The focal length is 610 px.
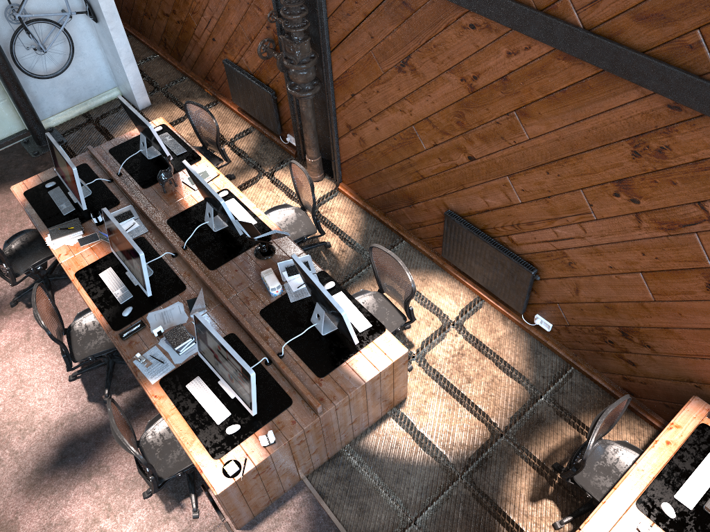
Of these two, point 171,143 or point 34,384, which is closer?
point 34,384

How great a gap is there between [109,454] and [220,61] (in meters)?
4.94

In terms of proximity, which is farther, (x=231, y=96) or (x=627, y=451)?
(x=231, y=96)

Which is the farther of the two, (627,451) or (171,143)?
(171,143)

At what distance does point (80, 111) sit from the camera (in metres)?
8.29

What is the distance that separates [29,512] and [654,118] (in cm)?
529

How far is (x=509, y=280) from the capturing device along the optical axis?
17.7ft

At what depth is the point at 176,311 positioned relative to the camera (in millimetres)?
5123

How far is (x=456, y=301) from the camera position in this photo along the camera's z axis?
5960 mm

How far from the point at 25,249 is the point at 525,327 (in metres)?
4.90

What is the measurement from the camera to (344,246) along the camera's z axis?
6496 mm

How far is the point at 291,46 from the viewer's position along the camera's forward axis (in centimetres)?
579

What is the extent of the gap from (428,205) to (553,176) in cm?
164

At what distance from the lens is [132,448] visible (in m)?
4.01

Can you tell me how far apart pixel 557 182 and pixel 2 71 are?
6.31 metres

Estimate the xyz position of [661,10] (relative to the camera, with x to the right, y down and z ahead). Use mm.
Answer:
(1608, -1339, 3222)

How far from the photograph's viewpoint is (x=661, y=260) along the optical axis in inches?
162

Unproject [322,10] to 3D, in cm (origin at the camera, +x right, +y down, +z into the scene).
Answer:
(-29, -227, 545)

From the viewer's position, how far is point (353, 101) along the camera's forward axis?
19.5ft

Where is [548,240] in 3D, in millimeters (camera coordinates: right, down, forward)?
(1535, -200, 4869)

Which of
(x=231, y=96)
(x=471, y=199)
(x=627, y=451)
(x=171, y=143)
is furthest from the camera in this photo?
(x=231, y=96)

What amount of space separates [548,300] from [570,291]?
0.98ft

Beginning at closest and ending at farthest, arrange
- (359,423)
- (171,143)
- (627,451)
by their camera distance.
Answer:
(627,451), (359,423), (171,143)
